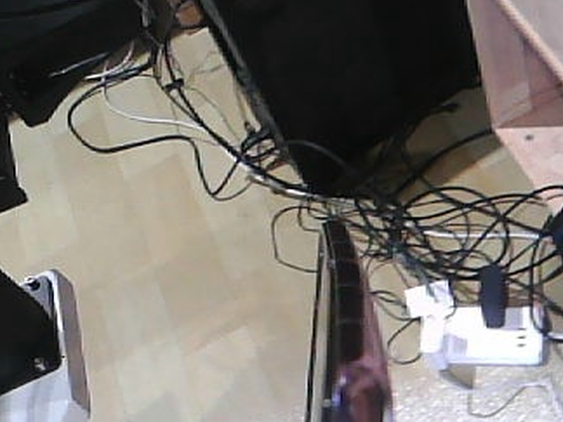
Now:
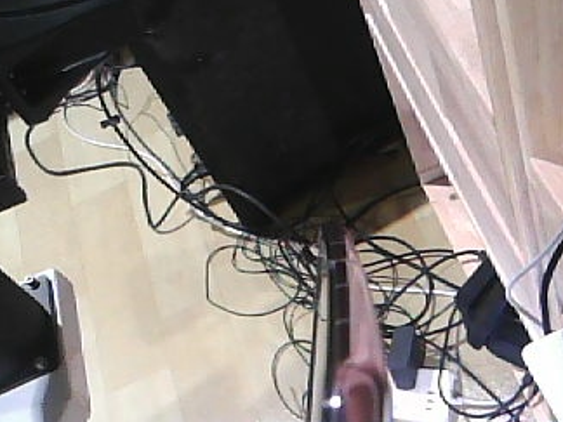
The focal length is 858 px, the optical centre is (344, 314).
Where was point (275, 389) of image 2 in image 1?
hidden
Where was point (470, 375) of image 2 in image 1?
[557, 311]
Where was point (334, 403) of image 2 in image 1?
moved
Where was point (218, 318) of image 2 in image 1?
[289, 277]
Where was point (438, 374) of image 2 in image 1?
[529, 310]
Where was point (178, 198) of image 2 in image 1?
[235, 166]
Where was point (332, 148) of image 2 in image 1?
[395, 104]
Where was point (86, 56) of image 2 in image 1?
moved
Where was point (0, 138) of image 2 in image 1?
moved
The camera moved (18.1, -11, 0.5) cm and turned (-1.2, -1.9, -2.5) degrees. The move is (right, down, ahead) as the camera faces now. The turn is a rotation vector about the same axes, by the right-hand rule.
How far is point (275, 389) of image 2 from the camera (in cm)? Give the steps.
Match in image 1: hidden, so can't triangulate
Estimated depth ≈ 140.6 cm
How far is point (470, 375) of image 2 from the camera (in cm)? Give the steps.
Match in image 1: (557, 311)
Lens distortion: small
With the camera's turn undone = (557, 311) rotated by (1.2, 1.9, 2.5) degrees = (588, 303)
Shift in x = 588 - 470 = 118 px
Pixels from centre = 588 - 344 = 244 px
Depth = (focal length · move right - pixels from centre · move ahead) / shift = (858 · 18.1 - 244 · 0.5) / 118 = (15529.8 - 122) / 118 = 15407.8 / 118 = 130.6 cm
